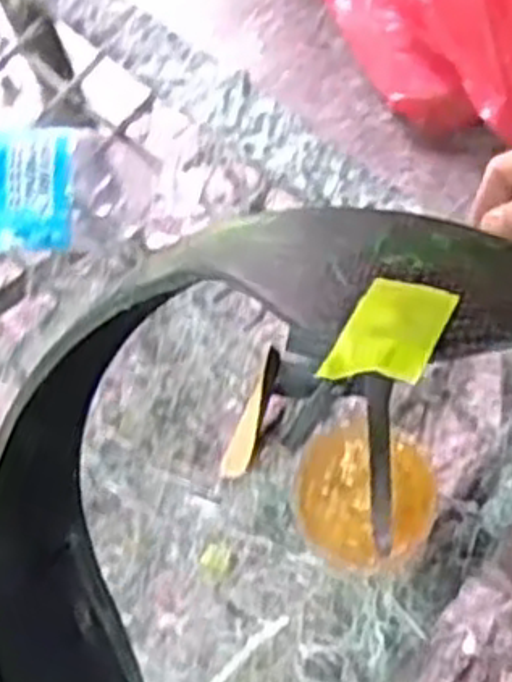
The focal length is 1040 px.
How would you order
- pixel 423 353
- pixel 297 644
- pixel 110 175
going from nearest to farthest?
1. pixel 423 353
2. pixel 297 644
3. pixel 110 175

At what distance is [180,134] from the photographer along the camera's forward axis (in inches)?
27.09

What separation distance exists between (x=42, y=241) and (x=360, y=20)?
3.377 ft

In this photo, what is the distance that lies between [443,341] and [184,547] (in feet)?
1.46

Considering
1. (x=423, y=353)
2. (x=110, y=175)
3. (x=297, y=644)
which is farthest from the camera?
(x=110, y=175)

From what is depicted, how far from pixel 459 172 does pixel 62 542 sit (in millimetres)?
1281

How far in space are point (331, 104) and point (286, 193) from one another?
37.29 inches

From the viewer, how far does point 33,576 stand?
33.9 cm

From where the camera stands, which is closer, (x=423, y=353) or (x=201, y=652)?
(x=423, y=353)

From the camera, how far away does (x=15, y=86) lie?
75.9cm

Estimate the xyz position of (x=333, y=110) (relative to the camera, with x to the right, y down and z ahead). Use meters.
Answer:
(0.120, -0.356, 1.579)

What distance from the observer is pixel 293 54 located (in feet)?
5.32

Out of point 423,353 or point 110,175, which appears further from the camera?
point 110,175

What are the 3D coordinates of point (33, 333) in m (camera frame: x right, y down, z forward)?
(-0.142, -0.007, 0.680)

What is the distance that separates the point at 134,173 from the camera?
68.7 cm

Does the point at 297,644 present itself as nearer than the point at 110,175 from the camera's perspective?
Yes

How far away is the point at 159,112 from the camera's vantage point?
2.301 feet

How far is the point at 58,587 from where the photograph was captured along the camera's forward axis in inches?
13.63

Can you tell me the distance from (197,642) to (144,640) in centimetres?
3.2

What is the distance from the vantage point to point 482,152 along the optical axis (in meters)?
1.52

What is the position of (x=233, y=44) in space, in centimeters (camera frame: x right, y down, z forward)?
(-3.8, -48.6, 166.8)

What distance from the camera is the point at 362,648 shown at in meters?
0.60
